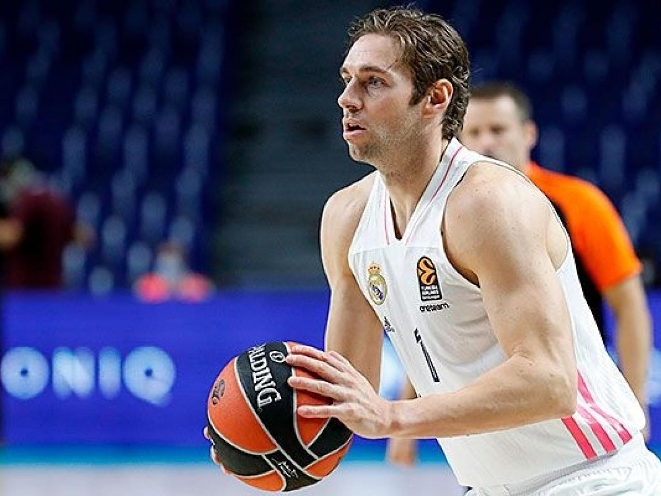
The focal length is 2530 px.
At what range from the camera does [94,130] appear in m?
24.8

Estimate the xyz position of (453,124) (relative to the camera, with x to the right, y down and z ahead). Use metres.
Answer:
(0.26, -0.26, 5.43)

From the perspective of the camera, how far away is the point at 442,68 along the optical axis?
5245 millimetres

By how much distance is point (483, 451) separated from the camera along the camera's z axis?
539 cm

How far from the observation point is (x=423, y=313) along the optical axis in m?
5.22

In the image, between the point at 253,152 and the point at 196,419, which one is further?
the point at 253,152

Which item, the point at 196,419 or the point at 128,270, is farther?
the point at 128,270

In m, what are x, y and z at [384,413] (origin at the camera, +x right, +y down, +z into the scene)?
(0.10, 0.31, 4.71)

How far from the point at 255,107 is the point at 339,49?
122cm

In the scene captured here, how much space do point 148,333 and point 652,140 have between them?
8953 mm

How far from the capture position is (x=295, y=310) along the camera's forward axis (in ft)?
54.3

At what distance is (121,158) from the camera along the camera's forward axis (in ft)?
79.3

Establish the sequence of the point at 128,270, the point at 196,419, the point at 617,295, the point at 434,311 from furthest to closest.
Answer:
the point at 128,270
the point at 196,419
the point at 617,295
the point at 434,311

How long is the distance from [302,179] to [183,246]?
343 centimetres

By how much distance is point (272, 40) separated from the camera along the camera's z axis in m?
27.6

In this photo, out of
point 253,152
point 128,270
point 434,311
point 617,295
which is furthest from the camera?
point 253,152

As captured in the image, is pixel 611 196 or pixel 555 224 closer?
pixel 555 224

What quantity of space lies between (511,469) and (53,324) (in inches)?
448

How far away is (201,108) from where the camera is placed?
83.6 feet

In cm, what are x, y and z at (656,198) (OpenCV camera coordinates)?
(293, -45, 2277)

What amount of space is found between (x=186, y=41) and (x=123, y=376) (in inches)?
438

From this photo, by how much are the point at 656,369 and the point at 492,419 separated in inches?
450

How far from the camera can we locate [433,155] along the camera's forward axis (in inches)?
210
